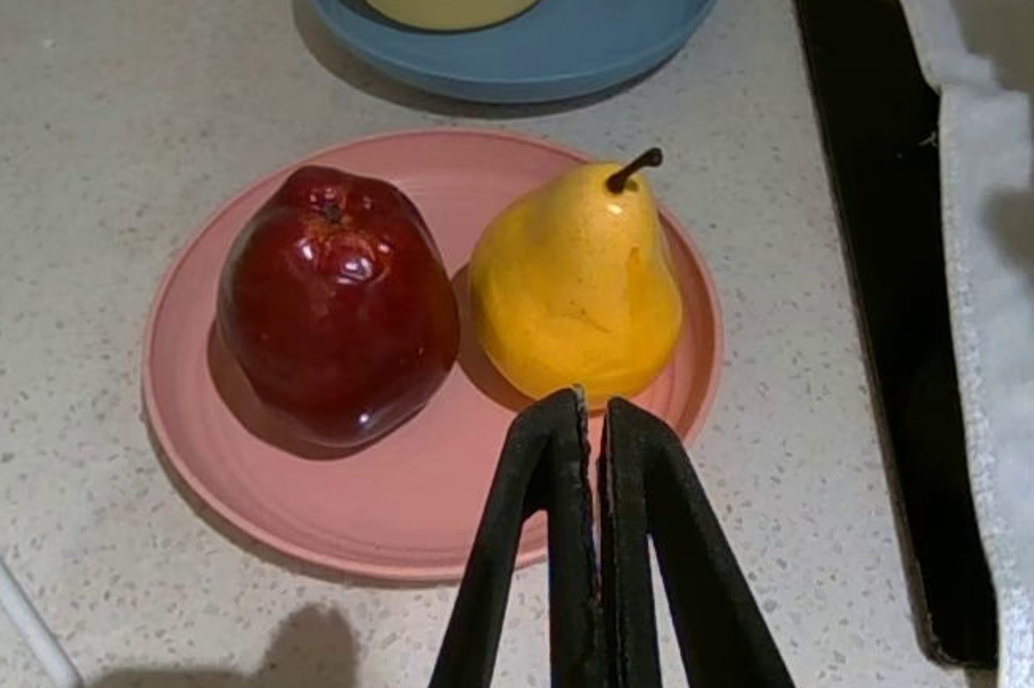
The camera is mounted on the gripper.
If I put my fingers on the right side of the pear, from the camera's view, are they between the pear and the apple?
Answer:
no
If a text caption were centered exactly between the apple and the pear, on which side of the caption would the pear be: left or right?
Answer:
right
